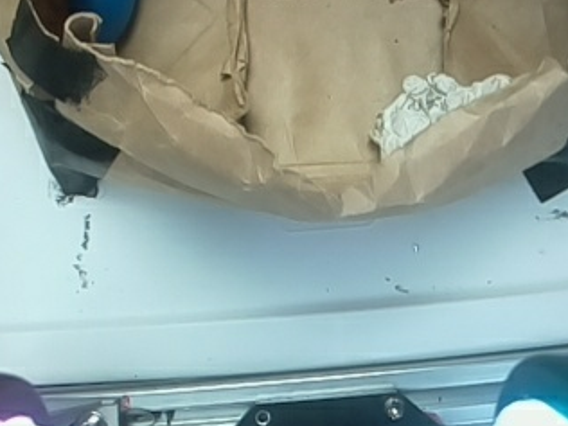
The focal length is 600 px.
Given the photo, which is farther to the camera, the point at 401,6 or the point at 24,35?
the point at 401,6

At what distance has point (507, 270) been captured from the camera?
30.1cm

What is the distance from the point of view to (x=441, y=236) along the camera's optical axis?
0.302 m

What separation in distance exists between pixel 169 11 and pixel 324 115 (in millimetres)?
96

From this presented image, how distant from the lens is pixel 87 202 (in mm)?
301

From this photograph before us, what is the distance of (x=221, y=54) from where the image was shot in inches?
11.78

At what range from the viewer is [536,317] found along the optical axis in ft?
0.983

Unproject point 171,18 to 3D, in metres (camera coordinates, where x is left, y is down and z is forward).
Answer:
(0.057, -0.100, 0.299)

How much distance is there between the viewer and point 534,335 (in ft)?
0.980

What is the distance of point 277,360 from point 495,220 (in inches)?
5.12

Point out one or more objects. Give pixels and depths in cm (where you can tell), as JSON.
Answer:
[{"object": "white lid", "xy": [320, 284], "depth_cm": 29.9}, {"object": "paper bag", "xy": [160, 141]}, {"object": "white wad", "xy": [437, 106]}]

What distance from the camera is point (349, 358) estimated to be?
297 mm

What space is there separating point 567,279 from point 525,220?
0.036 metres

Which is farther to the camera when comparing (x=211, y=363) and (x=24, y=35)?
(x=211, y=363)

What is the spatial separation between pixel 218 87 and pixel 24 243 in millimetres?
129

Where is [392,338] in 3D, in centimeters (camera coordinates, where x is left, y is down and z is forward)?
(-5.4, 6.3, 29.8)

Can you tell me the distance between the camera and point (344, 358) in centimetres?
29.7
